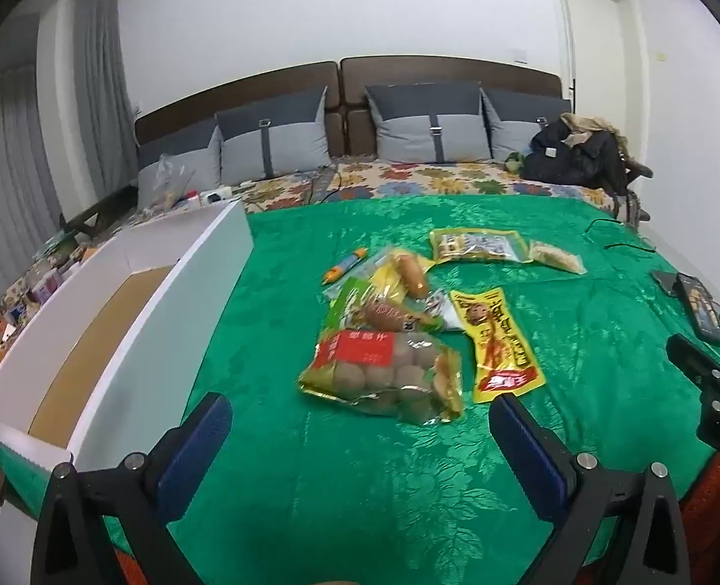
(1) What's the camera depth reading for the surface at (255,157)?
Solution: 125.5 centimeters
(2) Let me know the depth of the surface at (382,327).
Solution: 29.0 centimeters
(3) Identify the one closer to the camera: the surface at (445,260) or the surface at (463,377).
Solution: the surface at (463,377)
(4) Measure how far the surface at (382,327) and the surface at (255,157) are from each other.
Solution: 127.3 centimeters
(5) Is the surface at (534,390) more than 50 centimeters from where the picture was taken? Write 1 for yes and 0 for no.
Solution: 0
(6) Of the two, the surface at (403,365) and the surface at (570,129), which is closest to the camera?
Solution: the surface at (403,365)
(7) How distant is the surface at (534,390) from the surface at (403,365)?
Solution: 13.4 centimeters
